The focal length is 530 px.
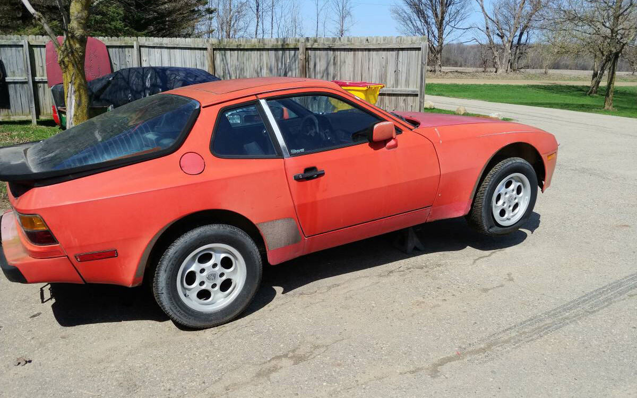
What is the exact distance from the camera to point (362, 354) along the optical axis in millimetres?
3316

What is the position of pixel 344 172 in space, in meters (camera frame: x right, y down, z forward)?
(0.20, -0.20, 4.00)

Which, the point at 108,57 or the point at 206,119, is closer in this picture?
the point at 206,119

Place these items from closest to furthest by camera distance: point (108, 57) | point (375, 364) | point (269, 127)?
1. point (375, 364)
2. point (269, 127)
3. point (108, 57)

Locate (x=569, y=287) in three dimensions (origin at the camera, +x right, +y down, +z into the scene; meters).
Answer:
(1.98, 0.70, 4.17)

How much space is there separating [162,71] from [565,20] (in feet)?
56.3

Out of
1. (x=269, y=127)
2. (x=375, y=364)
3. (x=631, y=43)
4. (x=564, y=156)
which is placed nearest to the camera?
(x=375, y=364)

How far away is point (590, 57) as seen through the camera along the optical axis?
25422mm

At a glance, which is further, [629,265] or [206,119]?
[629,265]

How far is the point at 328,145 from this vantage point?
4.04 m

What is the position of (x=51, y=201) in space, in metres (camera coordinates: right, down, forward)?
(-1.58, 0.01, 3.13)

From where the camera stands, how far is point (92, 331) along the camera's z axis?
3.67 m

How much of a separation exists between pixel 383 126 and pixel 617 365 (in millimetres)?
2207

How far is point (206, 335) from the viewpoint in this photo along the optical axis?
3.61 metres

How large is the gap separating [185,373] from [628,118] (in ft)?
61.7

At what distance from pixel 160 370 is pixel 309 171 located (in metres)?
1.66

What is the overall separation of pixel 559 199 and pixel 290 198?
4.34 m

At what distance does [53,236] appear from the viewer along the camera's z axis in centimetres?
317

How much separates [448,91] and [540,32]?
566 centimetres

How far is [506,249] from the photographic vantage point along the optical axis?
503 centimetres

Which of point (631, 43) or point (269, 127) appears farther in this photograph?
point (631, 43)

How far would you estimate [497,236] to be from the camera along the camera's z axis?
5285 mm

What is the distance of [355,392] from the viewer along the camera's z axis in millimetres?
2939
